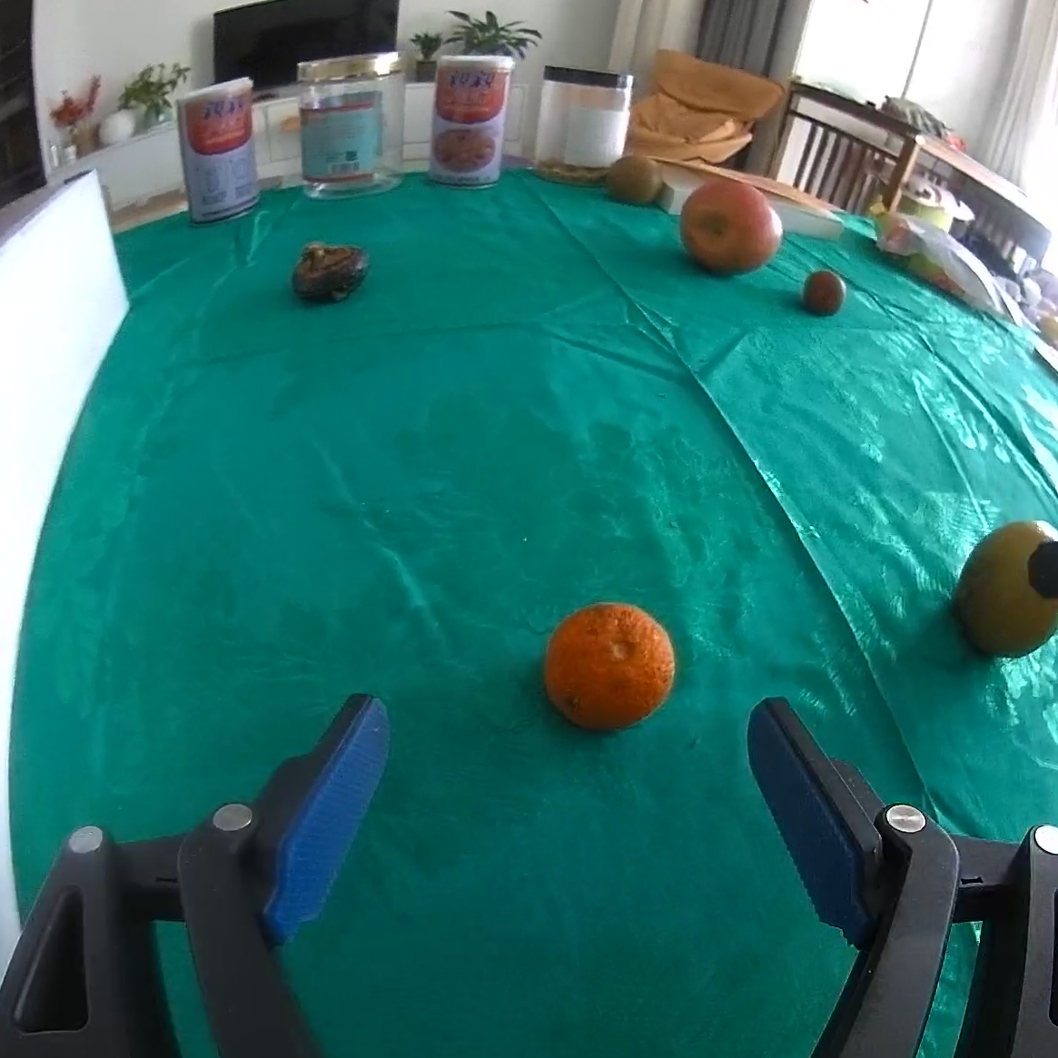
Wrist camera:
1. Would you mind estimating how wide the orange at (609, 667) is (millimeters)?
32 millimeters.
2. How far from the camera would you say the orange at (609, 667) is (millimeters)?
127 millimeters.
